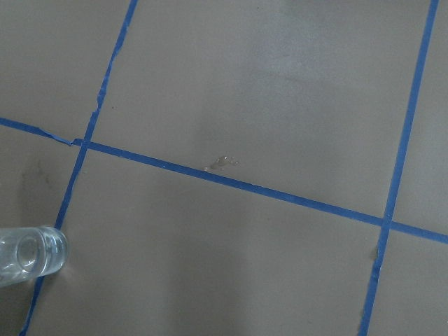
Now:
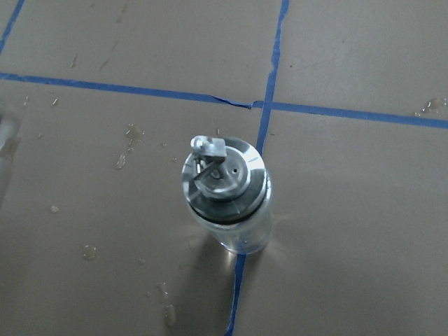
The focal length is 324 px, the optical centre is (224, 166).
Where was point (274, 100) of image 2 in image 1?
[92, 140]
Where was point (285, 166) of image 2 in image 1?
[89, 203]
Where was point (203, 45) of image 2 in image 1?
[39, 74]
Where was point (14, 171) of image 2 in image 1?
out of view
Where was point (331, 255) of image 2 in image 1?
[109, 282]
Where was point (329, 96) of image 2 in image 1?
[138, 142]
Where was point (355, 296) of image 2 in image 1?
[119, 315]
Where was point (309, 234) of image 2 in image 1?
[96, 263]
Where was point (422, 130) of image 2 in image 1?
[206, 184]
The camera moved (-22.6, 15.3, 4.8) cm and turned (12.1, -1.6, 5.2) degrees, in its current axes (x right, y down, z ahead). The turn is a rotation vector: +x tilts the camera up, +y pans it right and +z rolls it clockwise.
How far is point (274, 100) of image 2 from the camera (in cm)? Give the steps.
Same point in image 1: (92, 140)
Lens distortion: small
With the camera's turn undone = (92, 140) rotated by (-12.1, 1.6, -5.2) degrees = (103, 220)
Parallax in x = 103 - 274 = -171 px
Pixels from centre = 103 - 224 = -121 px
Depth = (focal length × move right - pixels from centre × move ahead) / parallax = (324 × (-22.6) - (-121) × 4.8) / (-171) = (-7322.4 - (-580.8)) / (-171) = -6741.6 / (-171) = 39.4 cm
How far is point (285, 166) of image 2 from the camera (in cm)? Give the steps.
Same point in image 1: (89, 203)
Lens distortion: small
With the camera's turn undone = (89, 203) rotated by (-12.1, 1.6, -5.2) degrees = (100, 287)
Parallax in x = 100 - 285 = -185 px
Pixels from centre = 100 - 224 = -124 px
Depth = (focal length × move right - pixels from centre × move ahead) / parallax = (324 × (-22.6) - (-124) × 4.8) / (-185) = (-7322.4 - (-595.2)) / (-185) = -6727.2 / (-185) = 36.4 cm
